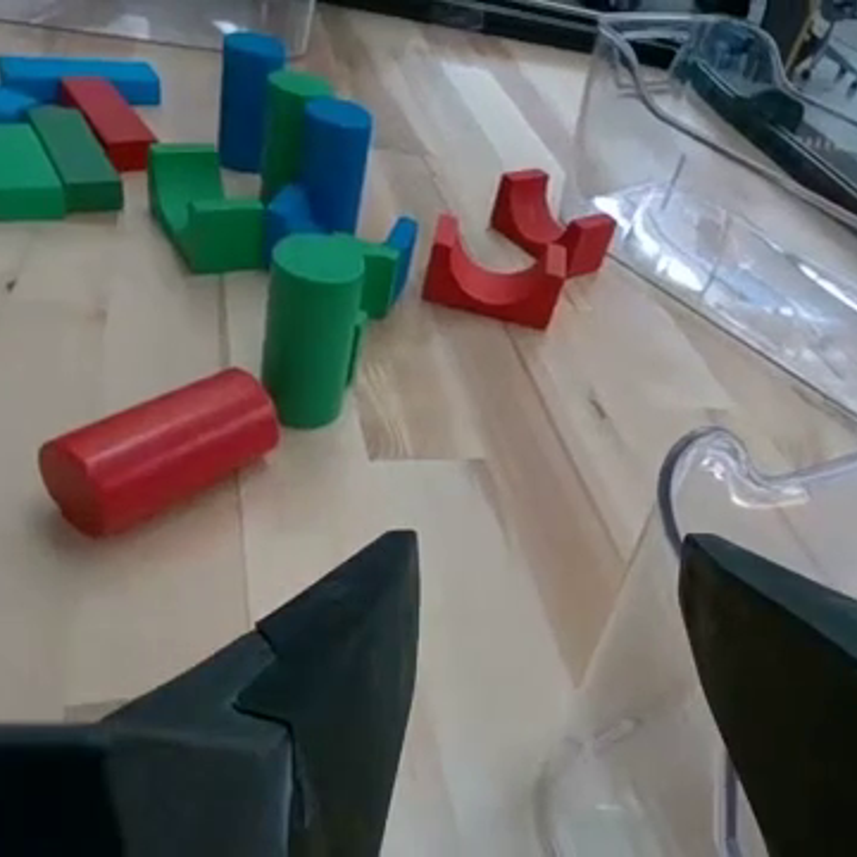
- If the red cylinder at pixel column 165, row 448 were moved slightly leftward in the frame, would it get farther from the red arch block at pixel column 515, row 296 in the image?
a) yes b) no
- a
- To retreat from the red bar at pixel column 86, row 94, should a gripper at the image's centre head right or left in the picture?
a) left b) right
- b
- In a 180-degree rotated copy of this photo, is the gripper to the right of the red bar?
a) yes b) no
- b
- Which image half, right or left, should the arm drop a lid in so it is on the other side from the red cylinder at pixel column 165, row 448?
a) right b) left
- a
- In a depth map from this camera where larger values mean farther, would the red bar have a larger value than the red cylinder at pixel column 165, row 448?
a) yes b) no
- a
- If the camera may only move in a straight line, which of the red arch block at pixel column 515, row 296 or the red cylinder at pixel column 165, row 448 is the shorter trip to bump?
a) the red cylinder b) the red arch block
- a
